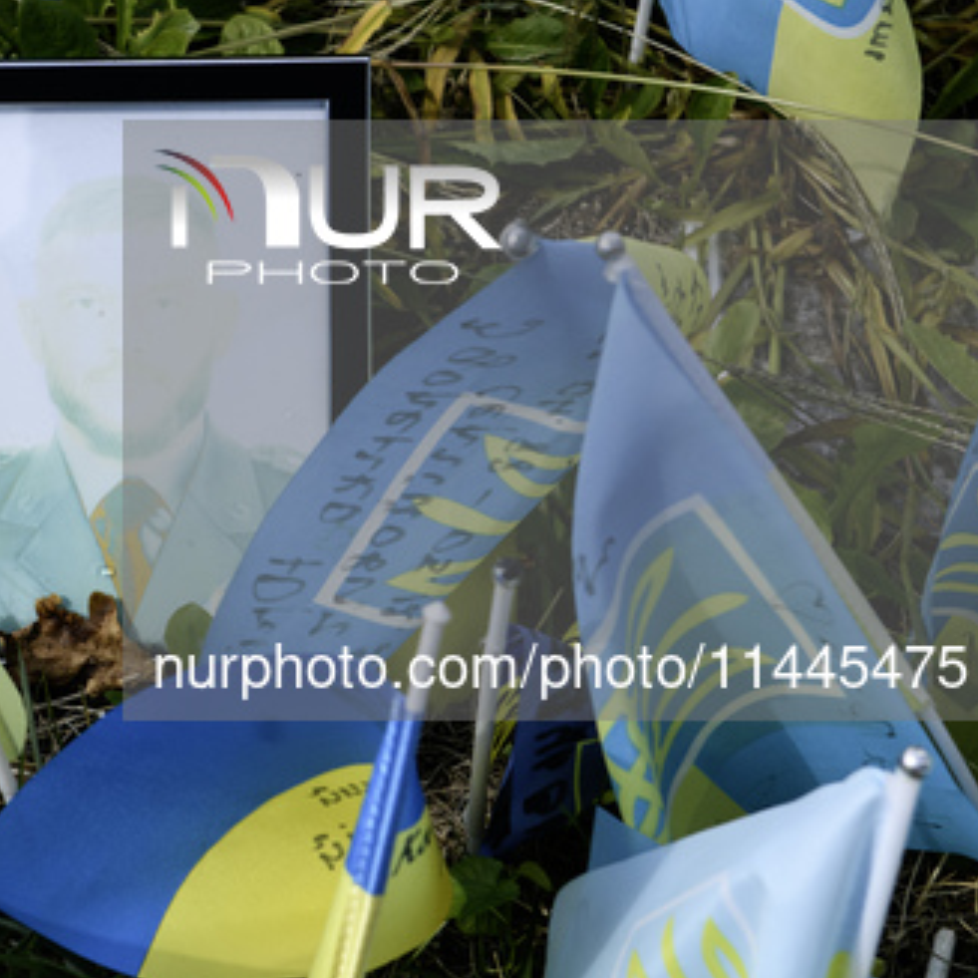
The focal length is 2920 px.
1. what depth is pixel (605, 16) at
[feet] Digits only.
4.4
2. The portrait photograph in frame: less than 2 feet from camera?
nope
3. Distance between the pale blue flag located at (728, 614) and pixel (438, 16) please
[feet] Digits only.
1.5
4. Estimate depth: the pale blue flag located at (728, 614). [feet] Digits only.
3.3
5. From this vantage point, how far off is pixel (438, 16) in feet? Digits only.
4.4
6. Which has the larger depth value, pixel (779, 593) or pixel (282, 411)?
pixel (282, 411)
